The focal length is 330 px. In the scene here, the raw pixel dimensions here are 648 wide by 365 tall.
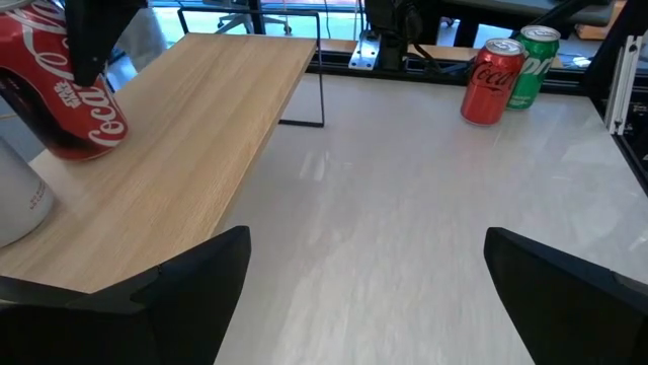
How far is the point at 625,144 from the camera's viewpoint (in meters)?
0.49

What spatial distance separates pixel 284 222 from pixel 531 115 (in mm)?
450

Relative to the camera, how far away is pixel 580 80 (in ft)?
1.92

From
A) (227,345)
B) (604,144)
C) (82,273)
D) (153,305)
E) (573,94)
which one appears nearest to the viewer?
(153,305)

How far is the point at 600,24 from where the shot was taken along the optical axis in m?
0.68

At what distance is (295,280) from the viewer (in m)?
0.36

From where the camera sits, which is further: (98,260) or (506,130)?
(506,130)

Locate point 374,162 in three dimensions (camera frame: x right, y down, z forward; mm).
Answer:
(69, -34, 480)

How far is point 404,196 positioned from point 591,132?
33.7 centimetres

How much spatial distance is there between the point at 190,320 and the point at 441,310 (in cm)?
30.9

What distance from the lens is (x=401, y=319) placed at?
324 millimetres

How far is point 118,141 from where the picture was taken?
0.931 ft

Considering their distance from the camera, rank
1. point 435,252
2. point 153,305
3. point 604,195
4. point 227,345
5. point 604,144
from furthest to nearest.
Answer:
point 604,144
point 604,195
point 435,252
point 227,345
point 153,305

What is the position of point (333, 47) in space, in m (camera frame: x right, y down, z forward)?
(0.015, -0.307, 0.725)

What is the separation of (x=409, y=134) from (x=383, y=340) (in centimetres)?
32.0

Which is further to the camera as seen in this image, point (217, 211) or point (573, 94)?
point (573, 94)

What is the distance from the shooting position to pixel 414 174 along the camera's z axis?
46.1cm

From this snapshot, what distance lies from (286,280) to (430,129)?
33.6cm

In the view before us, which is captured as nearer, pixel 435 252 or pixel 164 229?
pixel 164 229

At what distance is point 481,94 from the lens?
1.621 ft

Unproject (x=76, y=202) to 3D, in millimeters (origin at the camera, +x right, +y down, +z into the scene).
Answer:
(-192, 13, 249)

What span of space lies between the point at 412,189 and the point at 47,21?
39.5cm

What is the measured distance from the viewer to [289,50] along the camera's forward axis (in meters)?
0.42
